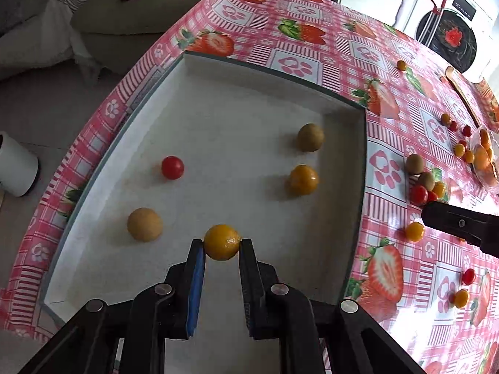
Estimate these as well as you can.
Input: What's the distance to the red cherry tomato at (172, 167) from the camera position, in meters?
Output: Around 0.181 m.
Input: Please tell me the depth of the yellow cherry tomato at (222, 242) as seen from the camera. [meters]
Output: Depth: 0.116 m.
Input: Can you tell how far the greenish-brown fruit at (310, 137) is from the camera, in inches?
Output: Somewhere near 7.4 in.
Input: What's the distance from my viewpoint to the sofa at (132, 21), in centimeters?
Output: About 63.5 cm.
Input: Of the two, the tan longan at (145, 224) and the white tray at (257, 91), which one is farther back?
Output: The white tray is farther.
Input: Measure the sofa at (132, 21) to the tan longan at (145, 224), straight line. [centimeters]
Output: approx 85.6 cm
